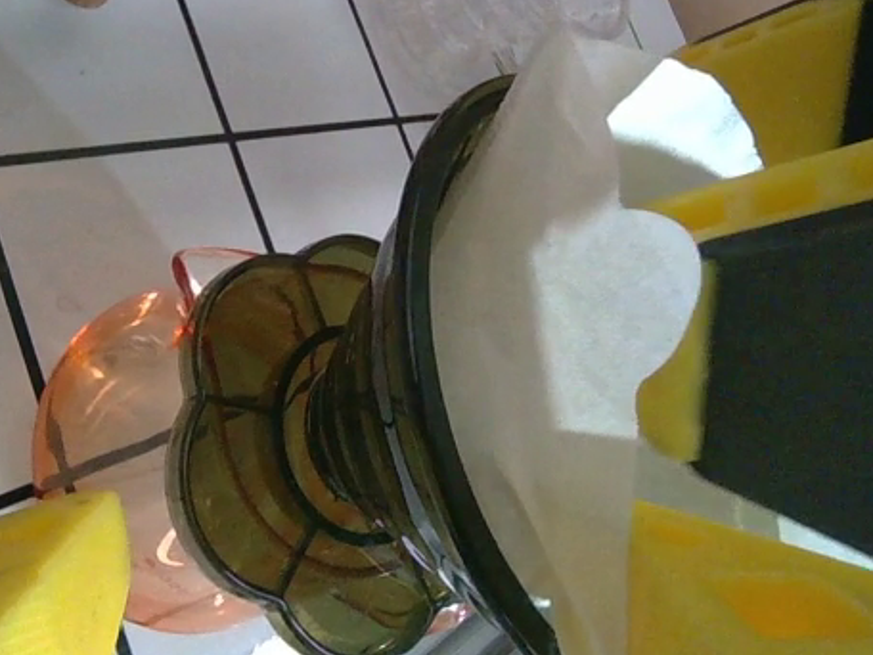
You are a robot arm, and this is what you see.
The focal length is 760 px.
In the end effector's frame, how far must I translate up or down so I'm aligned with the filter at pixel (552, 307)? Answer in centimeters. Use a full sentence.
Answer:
The gripper's vertical error to the filter at pixel (552, 307), expressed in its own frame, is 2.8 centimeters up.
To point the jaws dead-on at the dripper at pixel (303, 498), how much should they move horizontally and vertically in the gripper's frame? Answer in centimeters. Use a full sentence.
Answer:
Aligning the claw with the dripper at pixel (303, 498) in the gripper's own frame takes 0.9 centimeters to the left and 4.4 centimeters down.
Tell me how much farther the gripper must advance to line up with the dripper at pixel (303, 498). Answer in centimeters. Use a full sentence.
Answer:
The along-axis distance from the fingertips to the dripper at pixel (303, 498) works out to 5.0 centimeters.
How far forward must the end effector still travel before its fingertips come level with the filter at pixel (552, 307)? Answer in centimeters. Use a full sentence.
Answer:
Along where the gripper points, the separation between its tips and the filter at pixel (552, 307) is 0.6 centimeters.
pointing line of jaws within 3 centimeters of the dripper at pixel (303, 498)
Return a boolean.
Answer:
False
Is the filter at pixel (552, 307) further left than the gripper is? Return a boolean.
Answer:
False
